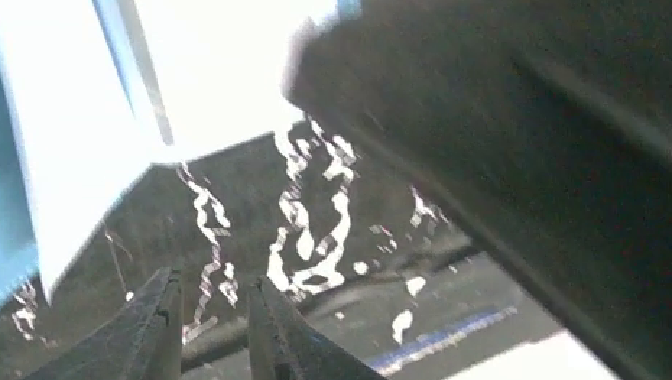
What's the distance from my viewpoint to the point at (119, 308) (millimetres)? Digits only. 250
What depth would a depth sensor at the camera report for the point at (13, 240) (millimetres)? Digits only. 162
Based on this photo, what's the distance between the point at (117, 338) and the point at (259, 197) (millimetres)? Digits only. 158
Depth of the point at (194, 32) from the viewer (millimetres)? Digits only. 183
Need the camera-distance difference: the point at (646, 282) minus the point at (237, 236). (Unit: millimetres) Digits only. -181
